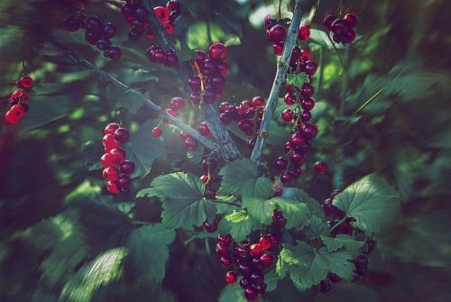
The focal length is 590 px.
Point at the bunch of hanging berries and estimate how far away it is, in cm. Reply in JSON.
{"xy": [116, 160], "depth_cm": 41.0}
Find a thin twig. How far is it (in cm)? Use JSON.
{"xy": [131, 90], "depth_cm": 38.6}
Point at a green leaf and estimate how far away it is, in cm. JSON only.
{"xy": [181, 200], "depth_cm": 38.1}
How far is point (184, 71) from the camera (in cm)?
39.7
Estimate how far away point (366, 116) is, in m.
0.489
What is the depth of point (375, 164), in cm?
49.4
